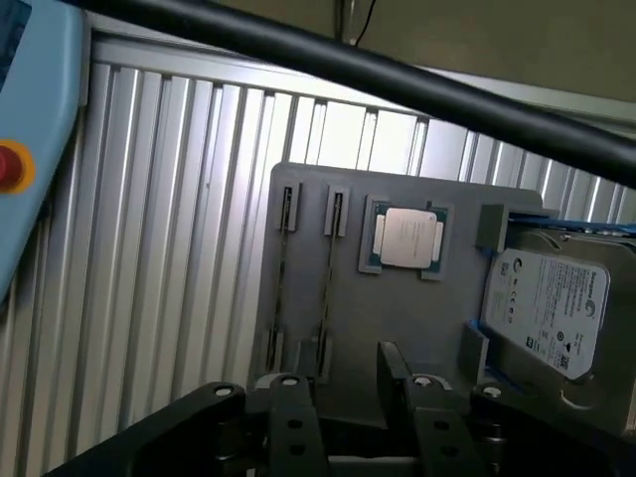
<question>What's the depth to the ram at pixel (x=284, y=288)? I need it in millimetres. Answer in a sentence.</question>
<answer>That's 303 mm.</answer>
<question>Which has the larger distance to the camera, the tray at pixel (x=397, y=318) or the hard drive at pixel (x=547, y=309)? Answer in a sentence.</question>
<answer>The tray, it's more distant.</answer>
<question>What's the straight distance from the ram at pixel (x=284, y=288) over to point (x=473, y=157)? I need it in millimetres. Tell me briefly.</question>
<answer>Just about 178 mm.</answer>
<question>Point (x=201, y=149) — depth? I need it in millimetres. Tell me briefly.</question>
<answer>Depth: 305 mm.</answer>
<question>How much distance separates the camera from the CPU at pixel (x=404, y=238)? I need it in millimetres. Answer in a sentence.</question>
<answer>It's 285 mm away.</answer>
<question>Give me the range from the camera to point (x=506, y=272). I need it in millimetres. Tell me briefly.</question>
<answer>About 266 mm from the camera.</answer>
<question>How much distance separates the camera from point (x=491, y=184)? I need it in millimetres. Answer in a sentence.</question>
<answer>Point (x=491, y=184) sits about 302 mm away.</answer>
